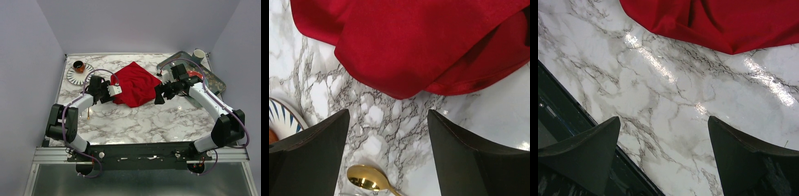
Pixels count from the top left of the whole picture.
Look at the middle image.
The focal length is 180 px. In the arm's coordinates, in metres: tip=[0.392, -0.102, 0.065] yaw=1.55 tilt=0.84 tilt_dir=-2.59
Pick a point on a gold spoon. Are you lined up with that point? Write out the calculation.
Gold spoon: at (366, 177)
Where the gripper would land if it went straight down: (410, 102)
Error right in the image ≈ -0.051 m
Error up in the image ≈ -0.099 m
Image right, in the arm's axes = (cos(yaw), sin(yaw)) = (cos(1.55), sin(1.55)) = (0.021, 1.000)
Image up, in the arm's axes = (-sin(yaw), cos(yaw)) = (-1.000, 0.021)
Move = error right × image right + error up × image up = -0.051 × (0.021, 1.000) + (-0.099) × (-1.000, 0.021) = (0.098, -0.053) m
Goal = tip + move = (0.392, -0.102) + (0.098, -0.053) = (0.490, -0.155) m
Length of the move = √(0.098² + (-0.053)²) = 0.111 m
Lined up (within 0.02 m)? 0.111 ≥ 0.02, so no
